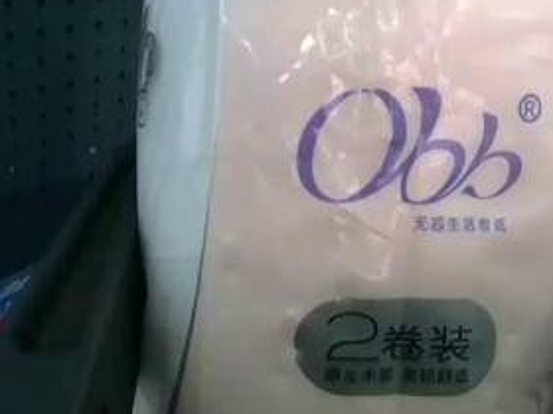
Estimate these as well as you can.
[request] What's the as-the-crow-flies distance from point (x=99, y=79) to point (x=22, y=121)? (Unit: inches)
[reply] 3.1in
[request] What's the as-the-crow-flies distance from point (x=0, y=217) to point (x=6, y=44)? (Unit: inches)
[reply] 5.7in
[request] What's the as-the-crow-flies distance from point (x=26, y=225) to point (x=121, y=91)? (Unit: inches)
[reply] 6.0in
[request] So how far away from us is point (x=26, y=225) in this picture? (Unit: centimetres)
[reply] 54.2cm
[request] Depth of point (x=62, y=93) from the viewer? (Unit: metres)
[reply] 0.556m
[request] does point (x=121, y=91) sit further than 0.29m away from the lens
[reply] yes
